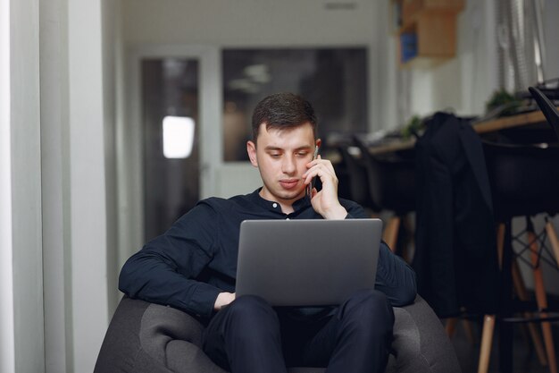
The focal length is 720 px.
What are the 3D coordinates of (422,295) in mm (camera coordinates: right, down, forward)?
(525, 399, 2641)

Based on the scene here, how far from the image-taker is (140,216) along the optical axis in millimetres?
6906

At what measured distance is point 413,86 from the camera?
251 inches

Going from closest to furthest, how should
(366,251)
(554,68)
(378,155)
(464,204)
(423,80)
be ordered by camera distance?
(366,251)
(464,204)
(554,68)
(378,155)
(423,80)

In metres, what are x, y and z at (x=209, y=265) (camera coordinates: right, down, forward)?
(-0.19, 0.21, 1.95)

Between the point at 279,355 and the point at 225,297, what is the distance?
1.06 ft

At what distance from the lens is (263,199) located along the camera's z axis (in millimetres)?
1993

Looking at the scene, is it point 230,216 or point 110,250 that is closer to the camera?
point 230,216

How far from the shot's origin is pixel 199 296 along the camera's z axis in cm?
179

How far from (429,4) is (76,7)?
328 cm

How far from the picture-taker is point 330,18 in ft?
23.6

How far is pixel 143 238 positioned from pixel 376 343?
5.61m

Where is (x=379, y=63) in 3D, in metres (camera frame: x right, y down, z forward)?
(1.01, -1.24, 7.32)

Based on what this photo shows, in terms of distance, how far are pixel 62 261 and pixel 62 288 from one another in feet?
0.28

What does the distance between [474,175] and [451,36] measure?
3290 mm

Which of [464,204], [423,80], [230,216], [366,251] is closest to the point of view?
[366,251]

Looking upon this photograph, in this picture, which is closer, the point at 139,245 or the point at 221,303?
the point at 221,303

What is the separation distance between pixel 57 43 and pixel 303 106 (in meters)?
0.90

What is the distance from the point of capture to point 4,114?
67.6 inches

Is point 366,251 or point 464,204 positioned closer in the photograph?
point 366,251

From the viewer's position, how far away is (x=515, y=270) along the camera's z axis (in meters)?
3.12

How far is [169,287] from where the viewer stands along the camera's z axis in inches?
70.8

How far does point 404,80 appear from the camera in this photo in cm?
662
